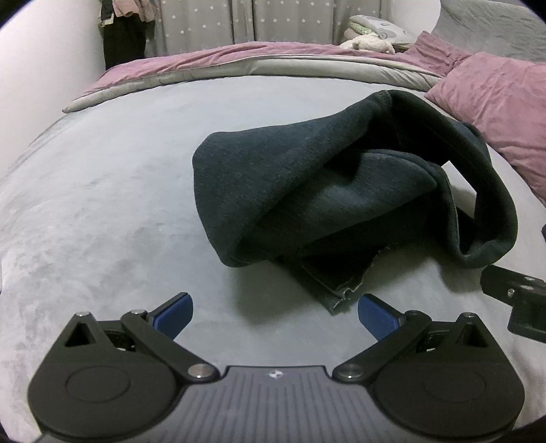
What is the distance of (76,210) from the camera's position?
1.046 ft

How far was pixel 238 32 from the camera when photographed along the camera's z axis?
1657mm

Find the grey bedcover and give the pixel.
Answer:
(112, 191)

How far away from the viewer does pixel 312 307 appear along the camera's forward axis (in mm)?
214

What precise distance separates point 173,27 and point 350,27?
5.032 ft

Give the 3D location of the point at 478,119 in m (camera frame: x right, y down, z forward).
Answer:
(0.603, -0.345, 0.515)

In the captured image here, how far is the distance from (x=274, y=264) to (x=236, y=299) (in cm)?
5.1

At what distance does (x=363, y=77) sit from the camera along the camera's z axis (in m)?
0.767

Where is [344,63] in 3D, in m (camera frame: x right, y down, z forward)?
(0.250, -0.621, 0.745)

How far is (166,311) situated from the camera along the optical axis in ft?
0.347

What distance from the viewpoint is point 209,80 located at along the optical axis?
806 millimetres

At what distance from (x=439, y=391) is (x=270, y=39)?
241.0 centimetres

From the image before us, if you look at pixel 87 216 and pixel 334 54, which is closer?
pixel 87 216

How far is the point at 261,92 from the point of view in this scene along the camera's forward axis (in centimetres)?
64.1

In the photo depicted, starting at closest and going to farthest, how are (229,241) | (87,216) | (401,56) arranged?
(229,241) < (87,216) < (401,56)

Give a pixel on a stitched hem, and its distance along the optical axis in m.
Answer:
[336, 294], 0.215 m

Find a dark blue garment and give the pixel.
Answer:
[307, 191]

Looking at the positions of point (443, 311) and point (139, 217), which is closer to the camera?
point (443, 311)

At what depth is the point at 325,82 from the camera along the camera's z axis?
726mm

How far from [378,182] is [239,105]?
0.512 metres
